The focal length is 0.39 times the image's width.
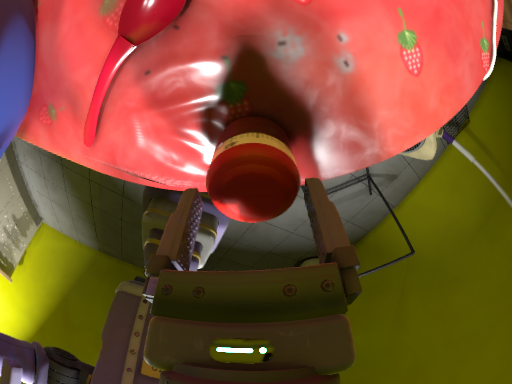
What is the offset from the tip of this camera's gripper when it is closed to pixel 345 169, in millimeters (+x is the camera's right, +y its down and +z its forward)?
(91, -22, 52)

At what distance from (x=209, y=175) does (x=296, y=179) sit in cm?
5.3

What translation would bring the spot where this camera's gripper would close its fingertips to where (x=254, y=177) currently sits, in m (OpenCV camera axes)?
(0.002, -0.008, -0.018)

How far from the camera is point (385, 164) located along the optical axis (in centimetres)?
101.3

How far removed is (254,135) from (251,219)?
0.185ft

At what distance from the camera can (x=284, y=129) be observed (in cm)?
15.7

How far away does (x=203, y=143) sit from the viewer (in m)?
0.164

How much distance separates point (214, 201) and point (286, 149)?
0.057 metres

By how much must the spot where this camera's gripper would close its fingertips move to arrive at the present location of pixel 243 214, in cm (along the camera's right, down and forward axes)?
(-0.5, 1.5, 0.1)

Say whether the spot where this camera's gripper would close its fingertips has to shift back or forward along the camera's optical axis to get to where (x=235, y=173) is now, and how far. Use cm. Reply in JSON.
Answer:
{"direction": "back", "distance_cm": 1.9}

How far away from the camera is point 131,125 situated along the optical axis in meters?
0.147

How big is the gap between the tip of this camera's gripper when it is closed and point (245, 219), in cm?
2.0

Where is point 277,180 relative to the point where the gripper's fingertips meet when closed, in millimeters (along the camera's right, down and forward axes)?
(15, -7, -16)

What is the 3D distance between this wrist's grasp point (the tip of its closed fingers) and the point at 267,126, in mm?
48

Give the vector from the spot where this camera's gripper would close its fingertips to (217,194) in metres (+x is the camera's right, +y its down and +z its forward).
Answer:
(-0.021, 0.001, -0.008)

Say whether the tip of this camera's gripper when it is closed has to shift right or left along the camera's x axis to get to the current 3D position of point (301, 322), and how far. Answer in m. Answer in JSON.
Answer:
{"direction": "right", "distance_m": 0.017}

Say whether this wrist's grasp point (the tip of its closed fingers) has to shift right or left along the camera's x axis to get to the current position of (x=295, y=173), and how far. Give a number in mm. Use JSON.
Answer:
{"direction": "right", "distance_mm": 27}

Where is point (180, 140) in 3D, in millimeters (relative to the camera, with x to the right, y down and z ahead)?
(-65, -44, 159)

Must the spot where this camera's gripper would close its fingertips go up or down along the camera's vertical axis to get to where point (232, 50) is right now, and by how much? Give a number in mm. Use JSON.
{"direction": "up", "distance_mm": 100}

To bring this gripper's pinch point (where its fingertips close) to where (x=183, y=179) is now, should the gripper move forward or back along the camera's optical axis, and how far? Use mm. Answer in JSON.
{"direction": "forward", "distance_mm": 58}
